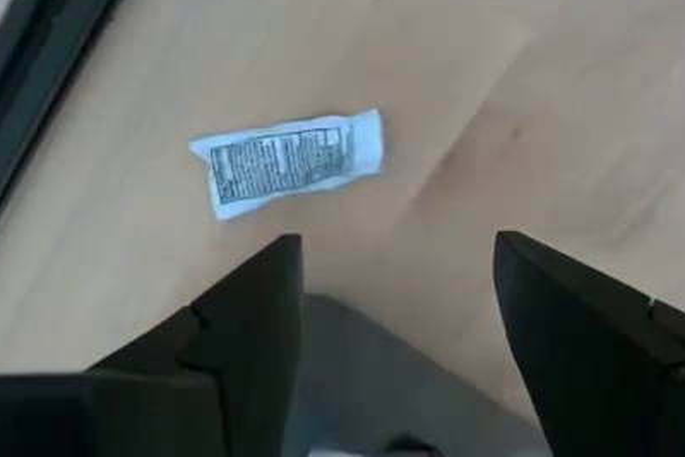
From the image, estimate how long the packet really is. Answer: 5.8 centimetres
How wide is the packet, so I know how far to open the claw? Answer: 2.3 centimetres
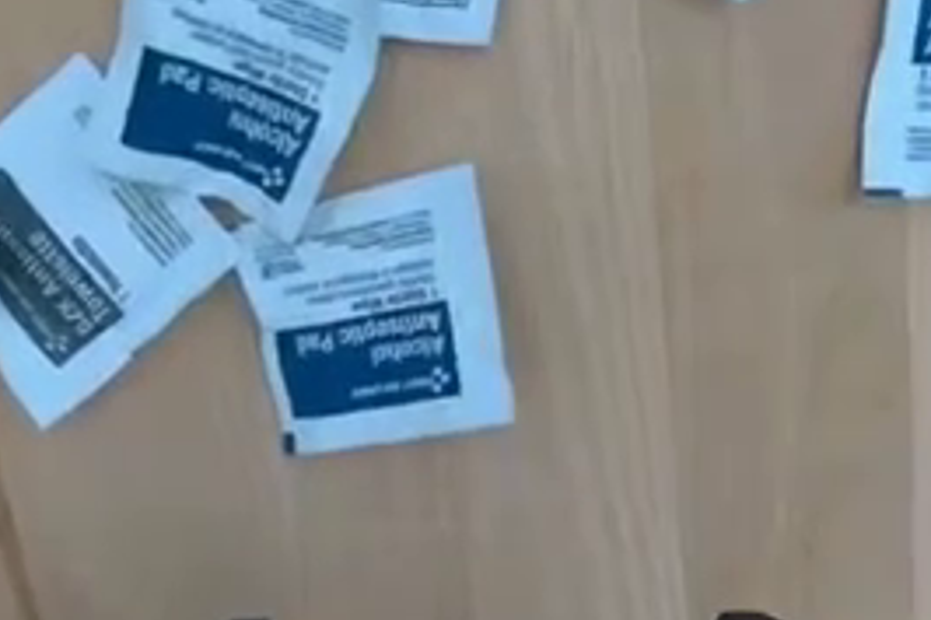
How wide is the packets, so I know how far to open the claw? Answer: 4.6 centimetres
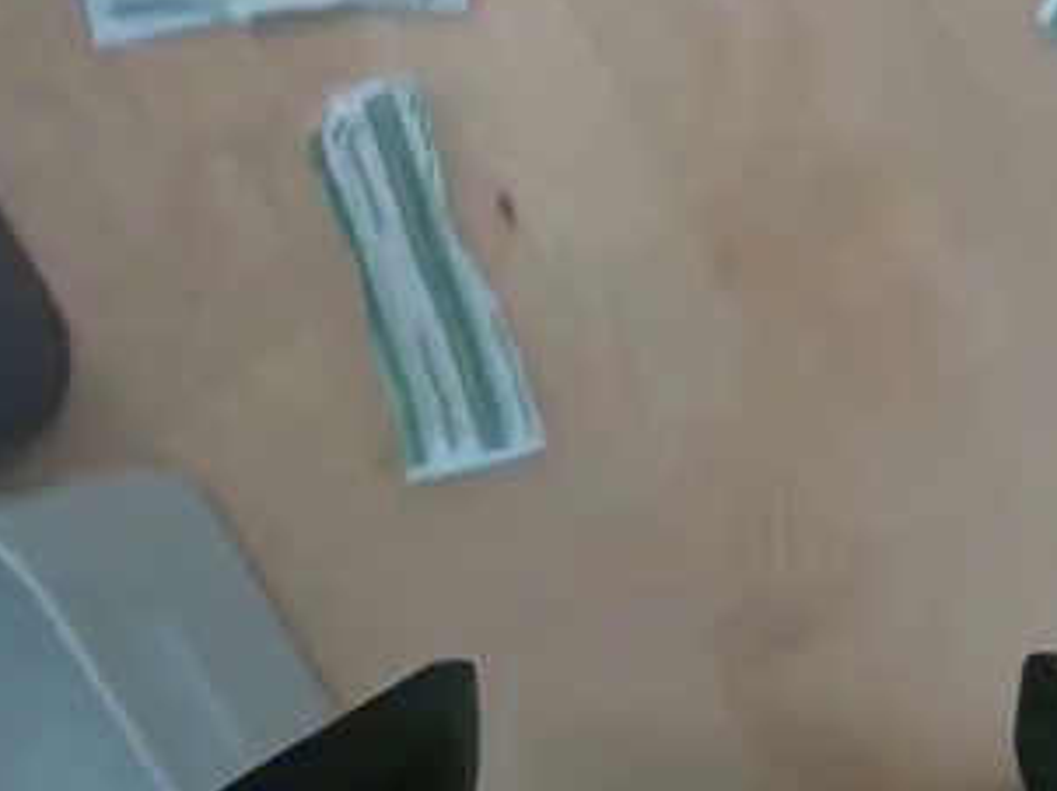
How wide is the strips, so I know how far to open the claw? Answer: 2.7 centimetres
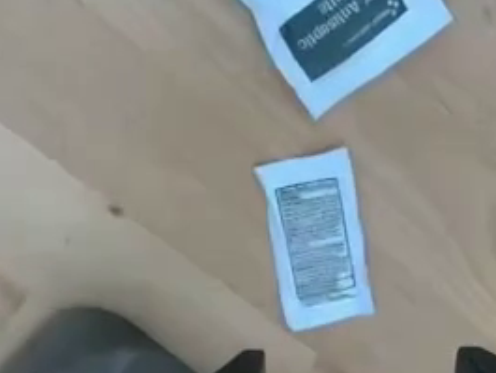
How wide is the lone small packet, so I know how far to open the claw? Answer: 3.2 centimetres
